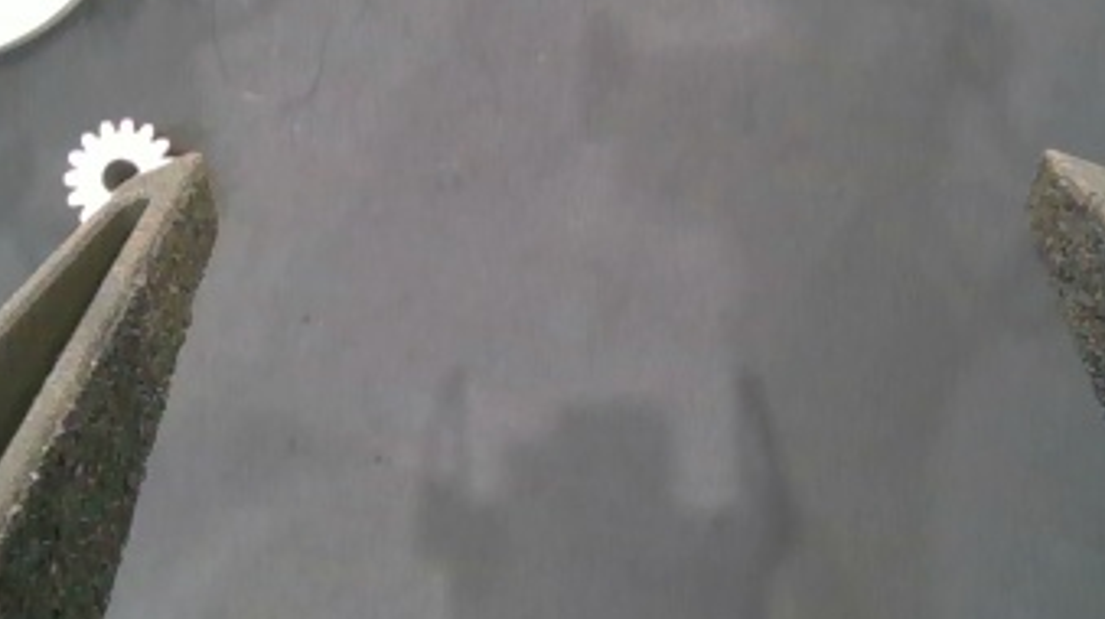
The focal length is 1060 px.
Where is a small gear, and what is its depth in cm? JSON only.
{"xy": [105, 151], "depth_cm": 38.1}
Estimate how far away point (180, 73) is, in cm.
41.0
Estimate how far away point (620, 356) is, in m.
0.386
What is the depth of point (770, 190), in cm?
39.0
